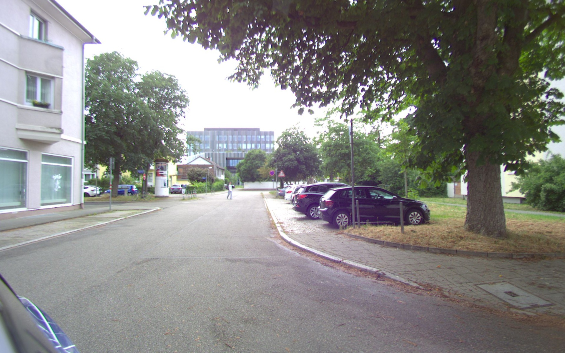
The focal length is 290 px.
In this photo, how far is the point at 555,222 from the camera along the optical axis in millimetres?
9450

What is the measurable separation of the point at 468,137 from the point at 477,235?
211 centimetres

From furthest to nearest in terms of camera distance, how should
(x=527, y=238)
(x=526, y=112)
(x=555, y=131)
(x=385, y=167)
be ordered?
1. (x=385, y=167)
2. (x=526, y=112)
3. (x=527, y=238)
4. (x=555, y=131)

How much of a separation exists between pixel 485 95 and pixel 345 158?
2031 centimetres

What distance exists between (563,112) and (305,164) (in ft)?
86.4

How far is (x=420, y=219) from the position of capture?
10.2 m

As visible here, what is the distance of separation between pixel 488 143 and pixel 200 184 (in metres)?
48.5

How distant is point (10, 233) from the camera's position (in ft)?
30.7

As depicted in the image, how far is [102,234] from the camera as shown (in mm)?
9330

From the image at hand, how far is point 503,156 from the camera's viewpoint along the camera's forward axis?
5.74 metres

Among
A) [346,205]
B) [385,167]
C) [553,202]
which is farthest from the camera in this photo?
[385,167]

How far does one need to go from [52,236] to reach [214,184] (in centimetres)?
5621

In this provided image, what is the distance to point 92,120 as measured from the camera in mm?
25374

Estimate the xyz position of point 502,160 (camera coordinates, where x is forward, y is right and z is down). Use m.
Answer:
(5.43, 4.15, -0.27)

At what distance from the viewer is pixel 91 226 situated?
1119 cm

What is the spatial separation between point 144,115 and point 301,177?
81.8 feet

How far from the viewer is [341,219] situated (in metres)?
10.1

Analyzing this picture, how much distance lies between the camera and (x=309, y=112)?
28.2 ft

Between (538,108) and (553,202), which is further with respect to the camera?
(553,202)

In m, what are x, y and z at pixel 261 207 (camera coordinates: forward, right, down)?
(21.71, -1.23, 2.33)

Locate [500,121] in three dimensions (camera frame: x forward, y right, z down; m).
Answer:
(5.61, 4.26, -1.00)

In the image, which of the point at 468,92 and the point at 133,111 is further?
the point at 133,111

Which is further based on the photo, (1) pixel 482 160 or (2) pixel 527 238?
(2) pixel 527 238
